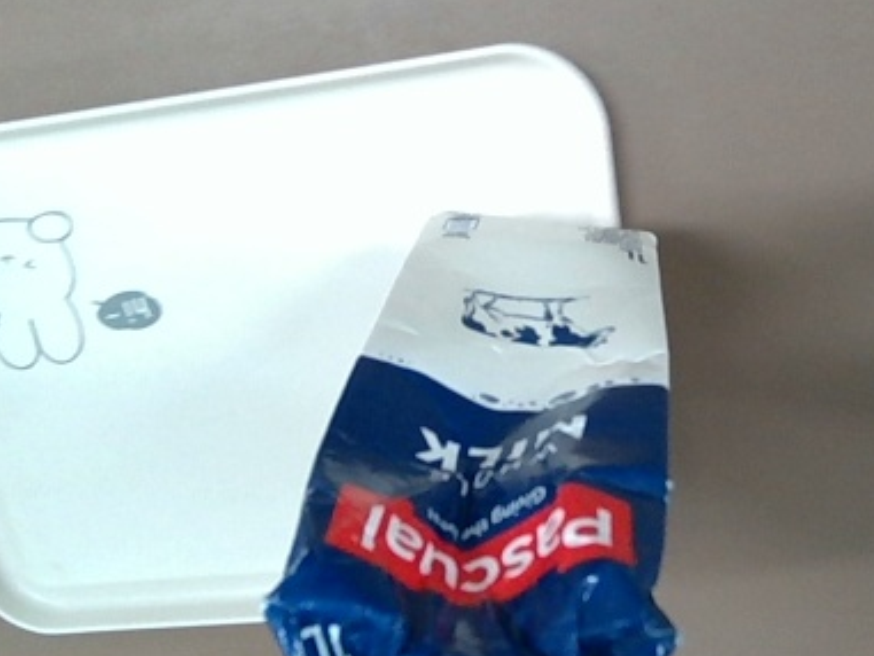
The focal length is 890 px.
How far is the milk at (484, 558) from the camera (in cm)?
13.7
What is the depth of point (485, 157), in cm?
32.7
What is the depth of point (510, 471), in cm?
15.9
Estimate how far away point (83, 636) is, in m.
0.41
